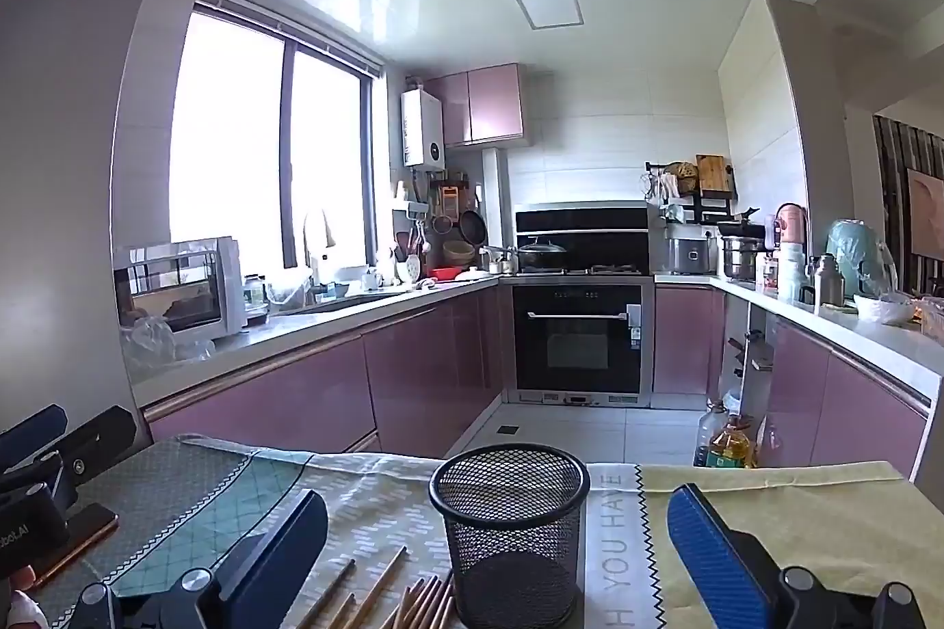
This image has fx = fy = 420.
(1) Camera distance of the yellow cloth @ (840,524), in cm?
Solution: About 25.0 centimetres
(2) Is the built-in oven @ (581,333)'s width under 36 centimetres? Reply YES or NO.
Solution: NO
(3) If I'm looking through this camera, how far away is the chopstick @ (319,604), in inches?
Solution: About 9.5 inches
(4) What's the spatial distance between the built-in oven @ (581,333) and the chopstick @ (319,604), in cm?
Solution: About 228.1 centimetres
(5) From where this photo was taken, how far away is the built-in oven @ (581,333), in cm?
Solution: About 239.5 centimetres
